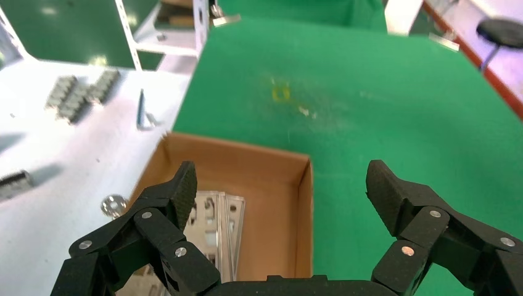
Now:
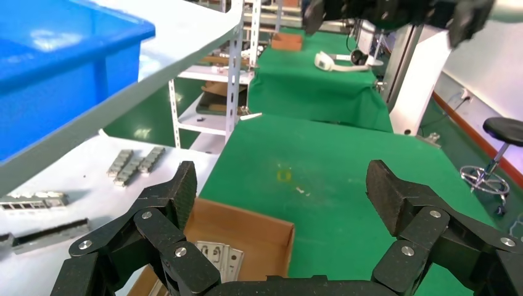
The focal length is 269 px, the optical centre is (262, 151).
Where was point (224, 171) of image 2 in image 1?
[202, 93]
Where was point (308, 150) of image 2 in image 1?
[306, 59]
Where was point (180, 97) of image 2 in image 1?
[133, 16]
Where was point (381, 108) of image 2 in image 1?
[377, 9]
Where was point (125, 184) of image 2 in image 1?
[72, 121]
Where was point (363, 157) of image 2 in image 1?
[373, 67]
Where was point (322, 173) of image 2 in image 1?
[328, 88]
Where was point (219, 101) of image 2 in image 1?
[181, 13]
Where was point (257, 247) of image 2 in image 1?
[261, 190]
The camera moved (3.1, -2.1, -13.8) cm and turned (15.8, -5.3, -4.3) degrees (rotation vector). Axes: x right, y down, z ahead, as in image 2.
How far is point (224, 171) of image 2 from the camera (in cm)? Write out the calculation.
Match in image 1: (202, 93)
Lens distortion: small
Without the rotation = (202, 93) rotated by (-15.8, 5.3, 4.3) degrees = (230, 165)
Parallax in x = 230 - 224 = 6 px, too small to triangulate
Depth by eye ≈ 60.8 cm
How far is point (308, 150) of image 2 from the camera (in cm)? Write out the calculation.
Match in image 1: (306, 59)
Lens distortion: small
Without the rotation = (306, 59) rotated by (-15.8, 5.3, 4.3) degrees = (333, 140)
Parallax in x = 333 - 308 = 25 px
Pixels from centre = 333 - 262 = 71 px
Depth = (focal length · move right - pixels from centre · move ahead) / parallax = (269 · 3.1 - 71 · (-13.8)) / 25 = (833.9 - (-979.8)) / 25 = 1813.7 / 25 = 72.5 cm
